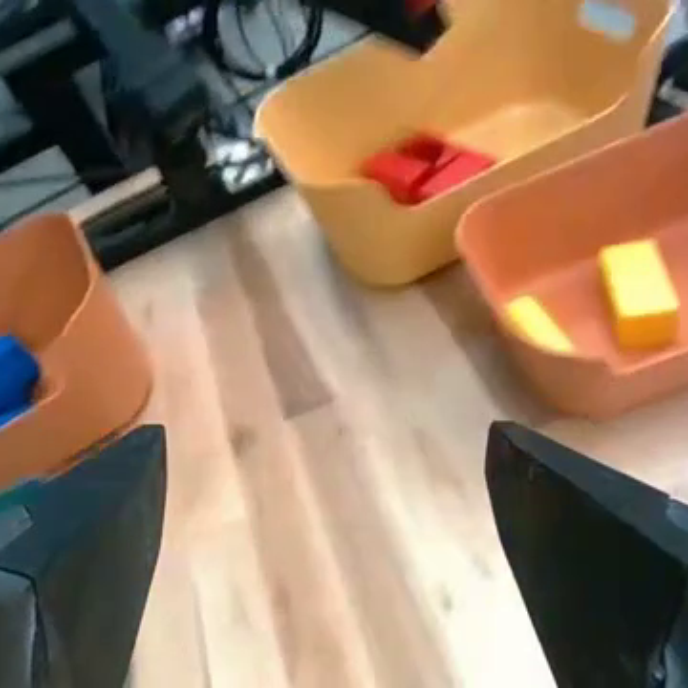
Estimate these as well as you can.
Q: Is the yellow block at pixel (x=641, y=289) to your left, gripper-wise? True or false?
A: False
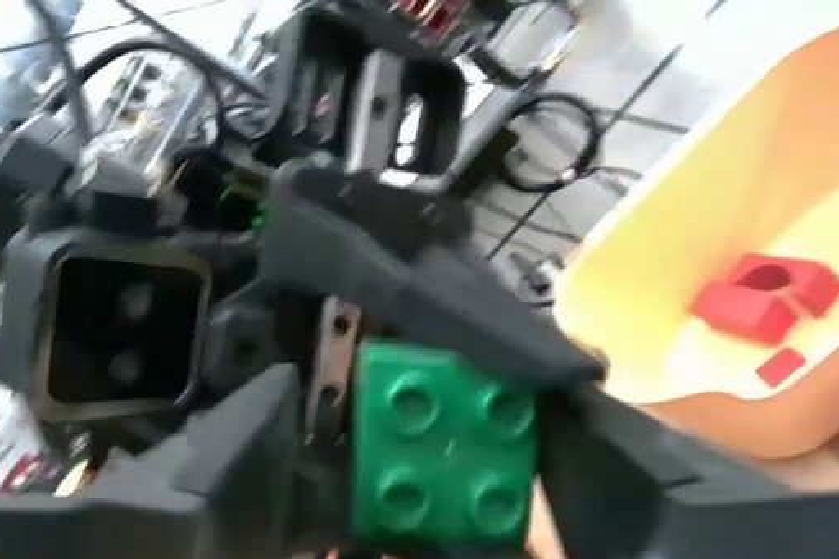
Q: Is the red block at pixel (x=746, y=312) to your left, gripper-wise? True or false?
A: False
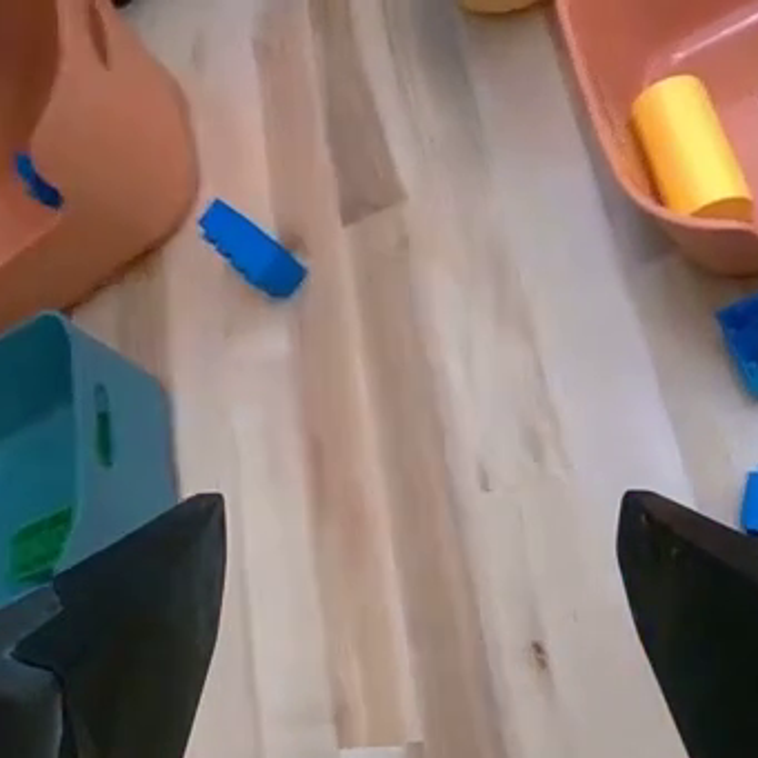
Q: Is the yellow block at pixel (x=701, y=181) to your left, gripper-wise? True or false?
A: False
